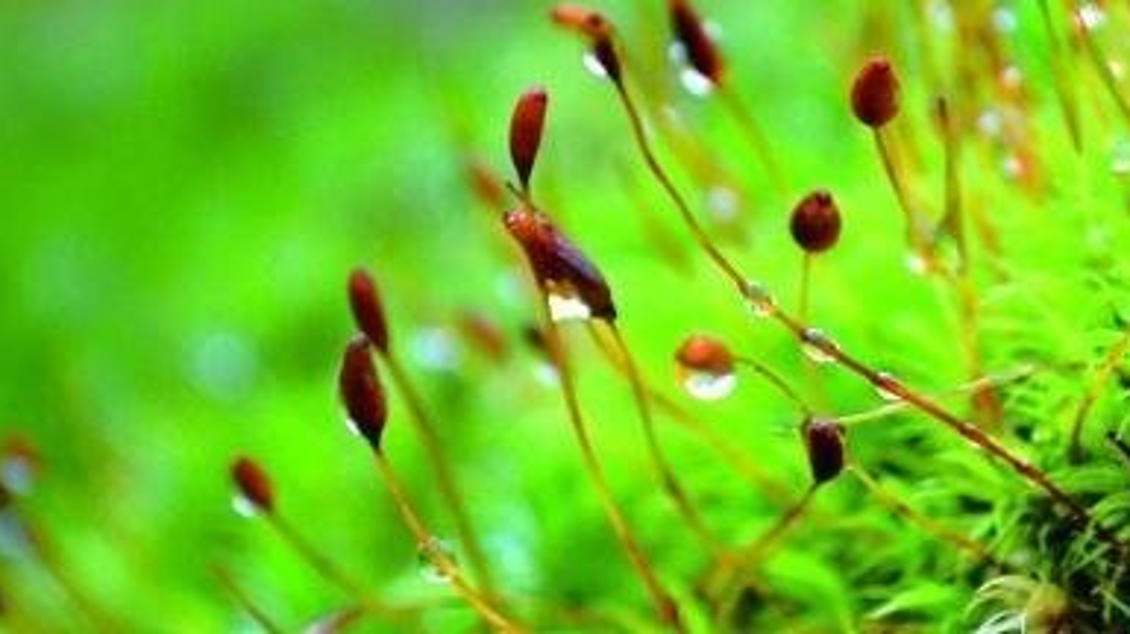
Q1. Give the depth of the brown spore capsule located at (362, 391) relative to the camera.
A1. 6.4cm

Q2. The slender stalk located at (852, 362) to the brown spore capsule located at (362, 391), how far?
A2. 1.3cm

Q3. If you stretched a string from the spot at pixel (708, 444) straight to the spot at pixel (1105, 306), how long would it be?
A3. 1.4cm

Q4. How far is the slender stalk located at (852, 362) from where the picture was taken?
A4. 6.2cm

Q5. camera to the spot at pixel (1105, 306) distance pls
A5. 6.8cm

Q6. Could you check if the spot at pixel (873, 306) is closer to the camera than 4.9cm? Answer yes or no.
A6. no

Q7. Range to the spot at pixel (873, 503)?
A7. 7.0cm

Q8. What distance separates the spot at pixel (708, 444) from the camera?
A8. 7.4cm

